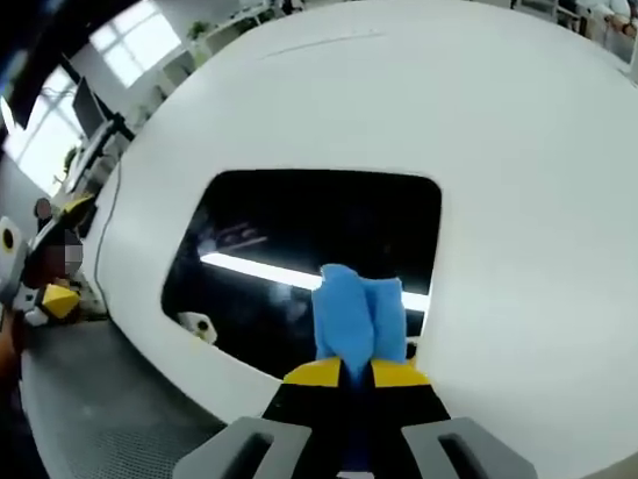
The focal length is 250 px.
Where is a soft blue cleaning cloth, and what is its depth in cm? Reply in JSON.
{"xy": [359, 313], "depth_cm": 10.8}
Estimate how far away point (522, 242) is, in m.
0.134
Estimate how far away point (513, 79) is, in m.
0.204
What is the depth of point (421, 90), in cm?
22.1
